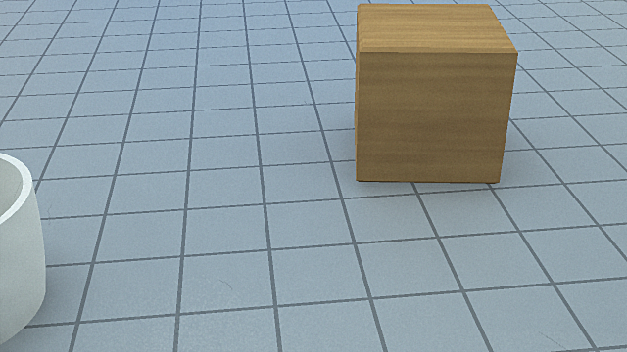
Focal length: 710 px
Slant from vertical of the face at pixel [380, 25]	90°
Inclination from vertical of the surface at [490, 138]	0°
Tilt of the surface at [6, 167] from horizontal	89°
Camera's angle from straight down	60°
